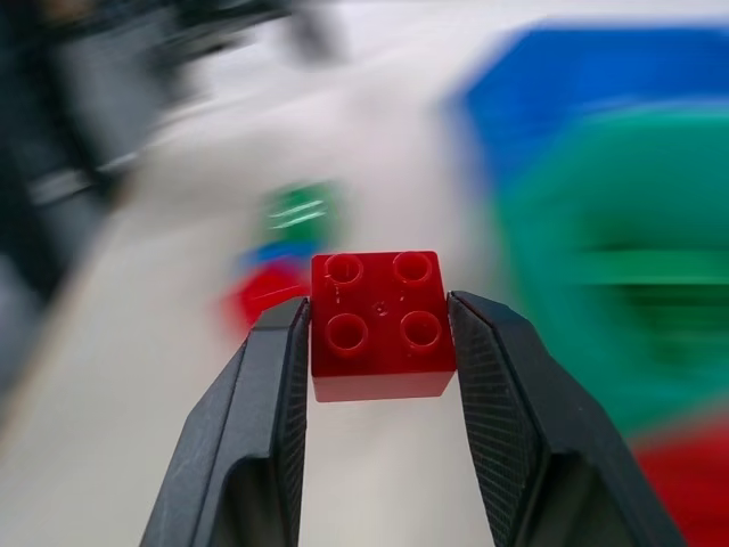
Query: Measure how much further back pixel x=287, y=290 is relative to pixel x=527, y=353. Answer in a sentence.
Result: The distance from the camera to pixel x=287, y=290 exceeds that to pixel x=527, y=353 by 11.9 cm.
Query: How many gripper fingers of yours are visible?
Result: Two
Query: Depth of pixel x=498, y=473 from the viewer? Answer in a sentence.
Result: The depth at pixel x=498, y=473 is 6.9 cm.
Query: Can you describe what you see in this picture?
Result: Two dark gripper fingers hold a red toy block above a pale surface, with more colourful blocks and blue, green and red objects blurred in the background.
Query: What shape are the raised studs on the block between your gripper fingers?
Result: Round, like short cylinders
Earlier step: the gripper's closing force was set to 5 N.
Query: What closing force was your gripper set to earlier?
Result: My gripper's closing force was set to 5 N.
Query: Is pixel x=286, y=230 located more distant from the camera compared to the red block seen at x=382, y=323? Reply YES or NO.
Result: YES
